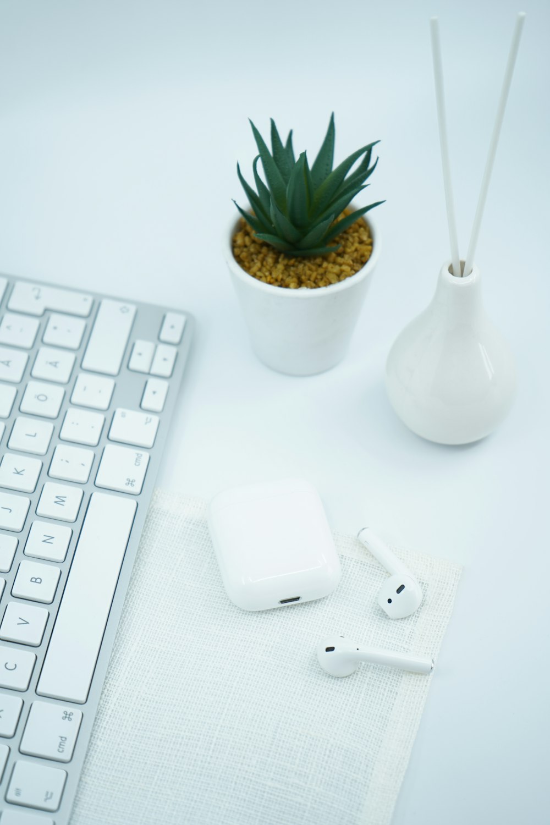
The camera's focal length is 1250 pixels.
(1) Please check if the white airpods case's width goes beyond 3 cm. Yes or no?
Solution: Yes.
(2) Tell me how long the wireless earbud near (357, 653) is, end to end. (Unit: centimetres) Tell me briefly.
Solution: About 4.4 cm.
(3) What depth would a depth sensor at the camera report for the reed diffuser stick near (493, 140)? (Unit: centimetres) Tell me briefly.
Solution: About 44.2 cm from the camera.
